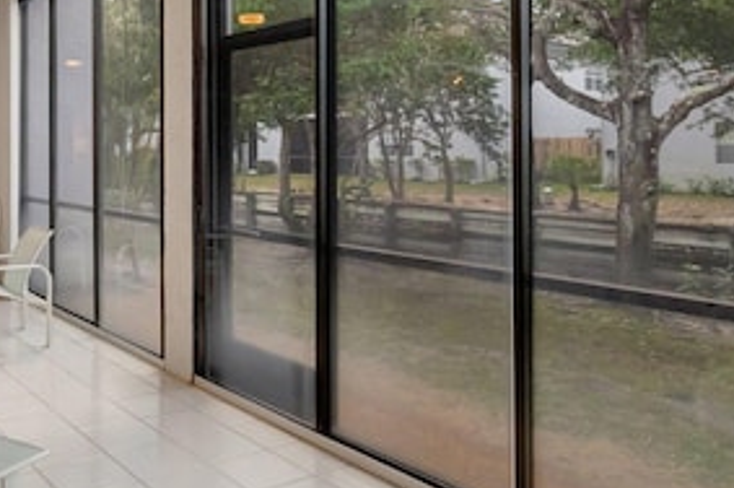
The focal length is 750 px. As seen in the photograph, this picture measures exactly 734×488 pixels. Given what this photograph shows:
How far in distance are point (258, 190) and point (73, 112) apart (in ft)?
8.34

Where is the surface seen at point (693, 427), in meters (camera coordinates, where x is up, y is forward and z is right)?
(-0.49, 2.42, 0.88)

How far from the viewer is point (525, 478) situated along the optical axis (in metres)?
2.82

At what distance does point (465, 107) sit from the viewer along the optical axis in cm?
288

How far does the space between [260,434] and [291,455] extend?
0.91 feet

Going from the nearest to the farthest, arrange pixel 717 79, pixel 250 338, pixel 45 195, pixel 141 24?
pixel 717 79 → pixel 250 338 → pixel 141 24 → pixel 45 195

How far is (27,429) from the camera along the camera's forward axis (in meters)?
3.46

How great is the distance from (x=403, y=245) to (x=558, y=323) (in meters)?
0.72

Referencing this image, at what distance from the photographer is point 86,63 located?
17.5ft

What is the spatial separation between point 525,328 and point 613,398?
331 millimetres

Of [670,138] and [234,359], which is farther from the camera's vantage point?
[234,359]

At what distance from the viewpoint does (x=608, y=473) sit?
2624 mm

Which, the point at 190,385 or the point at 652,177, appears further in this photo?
the point at 190,385

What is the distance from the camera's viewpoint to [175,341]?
4.45m

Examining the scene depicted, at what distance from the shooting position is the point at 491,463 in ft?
9.67

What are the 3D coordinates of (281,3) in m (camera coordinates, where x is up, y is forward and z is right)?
(1.20, 3.65, -0.43)

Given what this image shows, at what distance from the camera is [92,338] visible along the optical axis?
524cm

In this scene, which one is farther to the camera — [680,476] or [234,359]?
[234,359]

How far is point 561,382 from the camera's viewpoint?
269cm

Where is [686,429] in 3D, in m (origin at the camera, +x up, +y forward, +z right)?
(-0.50, 2.43, 0.86)

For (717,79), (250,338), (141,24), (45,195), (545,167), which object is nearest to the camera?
(717,79)

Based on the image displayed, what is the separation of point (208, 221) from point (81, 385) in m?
1.19

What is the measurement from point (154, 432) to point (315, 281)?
1.06 metres
